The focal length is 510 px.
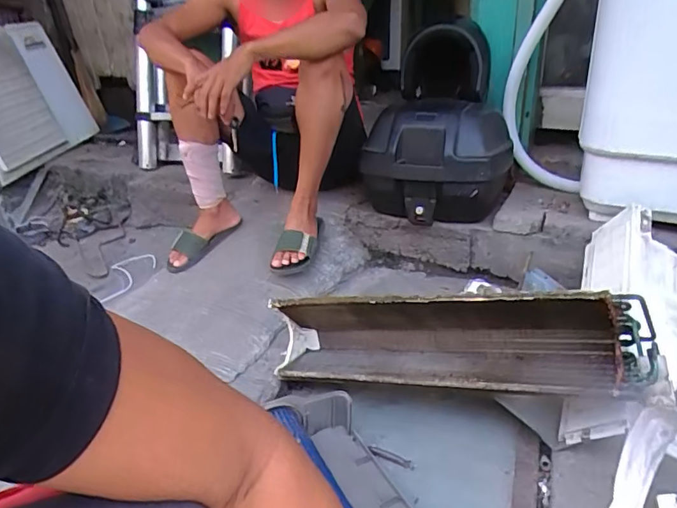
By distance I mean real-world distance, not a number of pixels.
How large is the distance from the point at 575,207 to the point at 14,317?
4.196 ft

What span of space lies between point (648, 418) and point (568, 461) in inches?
10.78

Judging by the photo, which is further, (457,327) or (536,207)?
(536,207)

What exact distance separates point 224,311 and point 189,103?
0.516m

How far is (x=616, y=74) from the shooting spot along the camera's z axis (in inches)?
41.50

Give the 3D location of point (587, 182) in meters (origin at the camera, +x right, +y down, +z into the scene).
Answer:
(0.580, -0.165, 1.140)

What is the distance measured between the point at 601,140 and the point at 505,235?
1.046 feet

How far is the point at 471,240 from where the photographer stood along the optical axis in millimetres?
1323

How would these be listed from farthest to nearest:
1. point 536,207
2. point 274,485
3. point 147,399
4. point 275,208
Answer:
point 275,208
point 536,207
point 274,485
point 147,399

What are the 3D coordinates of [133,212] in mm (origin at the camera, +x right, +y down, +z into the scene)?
(-755, -154, 1916)

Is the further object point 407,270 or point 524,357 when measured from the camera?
point 407,270

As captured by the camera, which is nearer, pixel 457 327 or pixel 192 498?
pixel 192 498

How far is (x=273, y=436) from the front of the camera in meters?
0.353

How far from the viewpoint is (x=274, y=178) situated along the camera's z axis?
62.46 inches

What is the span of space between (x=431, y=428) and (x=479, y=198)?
0.583 meters

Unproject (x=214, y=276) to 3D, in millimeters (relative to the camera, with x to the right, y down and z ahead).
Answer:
(-337, 62, 1400)

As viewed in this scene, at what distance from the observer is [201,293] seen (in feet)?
4.575

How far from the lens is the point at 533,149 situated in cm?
170.6

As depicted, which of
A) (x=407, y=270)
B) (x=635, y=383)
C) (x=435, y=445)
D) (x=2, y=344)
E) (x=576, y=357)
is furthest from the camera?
(x=407, y=270)

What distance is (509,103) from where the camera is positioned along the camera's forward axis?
4.913ft

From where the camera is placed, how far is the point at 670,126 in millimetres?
1098

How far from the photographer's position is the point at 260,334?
1170 mm

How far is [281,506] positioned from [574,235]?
41.64 inches
